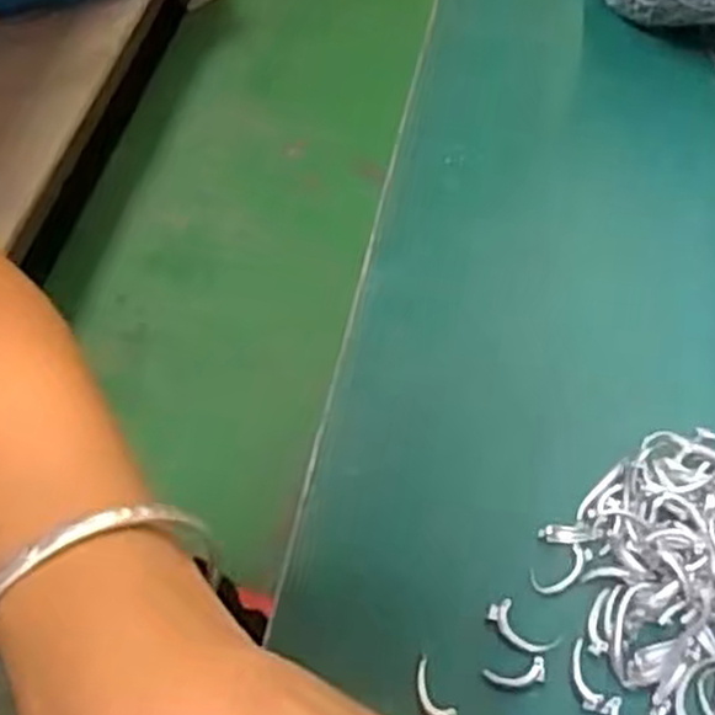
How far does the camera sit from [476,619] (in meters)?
0.30

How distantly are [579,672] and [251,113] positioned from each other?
1.16 m

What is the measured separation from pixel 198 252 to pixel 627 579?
3.493 feet

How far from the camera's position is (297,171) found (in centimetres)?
128.8

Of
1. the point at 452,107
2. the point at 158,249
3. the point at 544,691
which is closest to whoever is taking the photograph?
the point at 544,691

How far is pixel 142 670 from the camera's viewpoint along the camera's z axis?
0.22 metres

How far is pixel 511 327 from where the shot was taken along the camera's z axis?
0.34 meters

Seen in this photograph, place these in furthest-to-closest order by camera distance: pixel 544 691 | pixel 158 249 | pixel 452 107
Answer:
pixel 158 249 → pixel 452 107 → pixel 544 691

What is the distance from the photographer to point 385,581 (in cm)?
31.6

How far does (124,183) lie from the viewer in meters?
1.35

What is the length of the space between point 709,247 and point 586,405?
8.8 centimetres

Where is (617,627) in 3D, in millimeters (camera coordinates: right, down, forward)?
(86, 86, 294)

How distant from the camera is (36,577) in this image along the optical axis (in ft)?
0.82

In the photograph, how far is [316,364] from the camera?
1.26 meters

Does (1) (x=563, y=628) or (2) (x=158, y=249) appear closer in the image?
(1) (x=563, y=628)

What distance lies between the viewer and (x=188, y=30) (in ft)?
4.61

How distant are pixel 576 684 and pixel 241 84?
1207 millimetres

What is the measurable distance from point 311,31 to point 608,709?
1.26m

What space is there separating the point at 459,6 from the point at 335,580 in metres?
0.27

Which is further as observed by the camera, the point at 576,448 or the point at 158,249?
the point at 158,249

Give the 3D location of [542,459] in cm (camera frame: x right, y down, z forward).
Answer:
(6.7, 3.6, 31.9)

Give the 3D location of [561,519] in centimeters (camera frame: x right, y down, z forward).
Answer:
(7.2, 5.5, 31.0)
